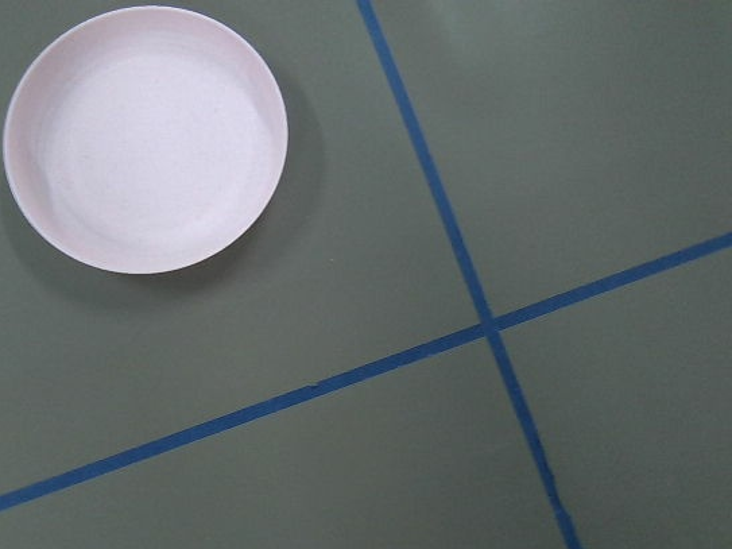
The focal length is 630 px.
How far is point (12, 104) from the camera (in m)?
0.444
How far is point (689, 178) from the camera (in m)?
0.477
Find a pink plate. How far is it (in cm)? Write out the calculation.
Pixel: (146, 138)
Edges: (3, 139), (287, 139)
Apparent span = 287 - 3 = 284 px
Physical span: about 20.1 cm
Distance from the camera = focal length * physical span / apparent span = 630 * 20.1 / 284 = 44.6 cm
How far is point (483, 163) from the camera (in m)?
0.474
